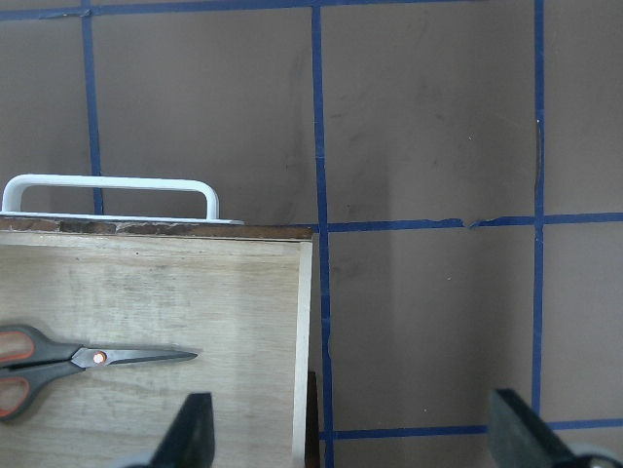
<question>Is the spot at (x=293, y=364) or is the spot at (x=170, y=30) the farther one from the camera?
a: the spot at (x=170, y=30)
b: the spot at (x=293, y=364)</question>
<answer>a</answer>
<question>Give me the depth of the spot at (x=548, y=44).
a: 48 cm
b: 91 cm
c: 25 cm
d: 174 cm</question>
<answer>a</answer>
<question>I'd like to know the distance between the spot at (x=576, y=236) and the spot at (x=548, y=44).
a: 3 cm
b: 11 cm
c: 5 cm
d: 21 cm</question>
<answer>d</answer>
<question>Length of the straight line joining the spot at (x=267, y=220) and the spot at (x=293, y=364)?
a: 17 cm
b: 6 cm
c: 10 cm</question>
<answer>a</answer>
<question>what is distance of the spot at (x=267, y=220) to the camera
a: 33 cm
b: 15 cm
c: 49 cm
d: 22 cm</question>
<answer>c</answer>
